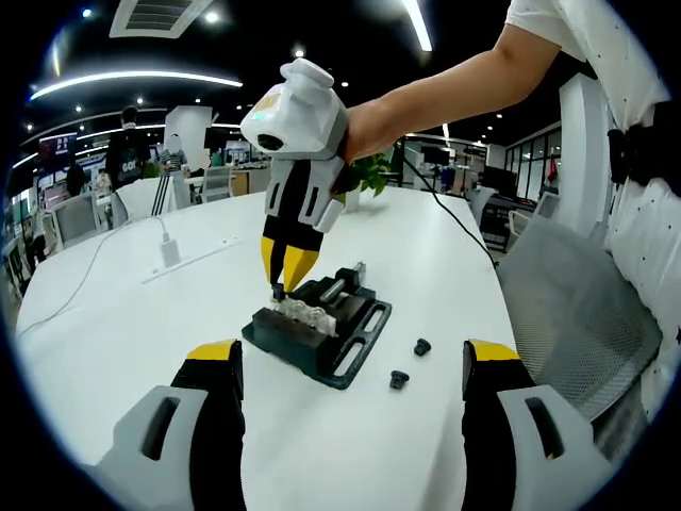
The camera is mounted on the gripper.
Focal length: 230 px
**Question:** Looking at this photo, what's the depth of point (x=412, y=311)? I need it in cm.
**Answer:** Around 31.1 cm

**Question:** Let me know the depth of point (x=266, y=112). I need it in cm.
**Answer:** Around 13.3 cm

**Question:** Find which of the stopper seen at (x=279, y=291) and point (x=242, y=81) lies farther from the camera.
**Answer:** Point (x=242, y=81)

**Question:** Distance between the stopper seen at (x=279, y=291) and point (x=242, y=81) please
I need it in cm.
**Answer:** Around 491.2 cm

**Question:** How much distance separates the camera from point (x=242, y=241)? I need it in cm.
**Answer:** Around 53.6 cm

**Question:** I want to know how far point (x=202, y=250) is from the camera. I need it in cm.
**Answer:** Around 45.5 cm

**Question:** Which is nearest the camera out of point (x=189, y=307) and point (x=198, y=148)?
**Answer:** Point (x=189, y=307)

